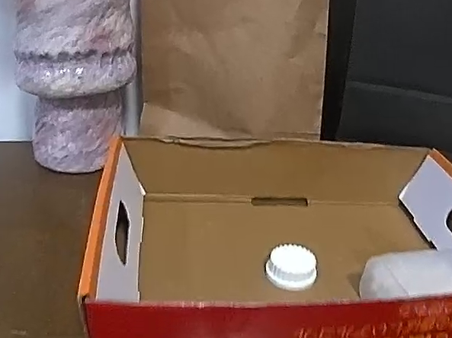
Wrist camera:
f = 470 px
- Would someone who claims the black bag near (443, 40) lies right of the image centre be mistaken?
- no
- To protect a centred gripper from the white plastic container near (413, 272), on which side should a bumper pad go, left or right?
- right
